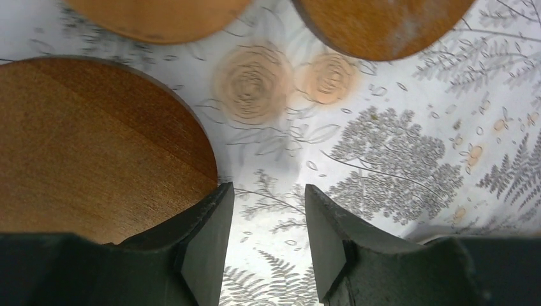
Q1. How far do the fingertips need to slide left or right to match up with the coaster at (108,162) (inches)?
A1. 2.7 in to the left.

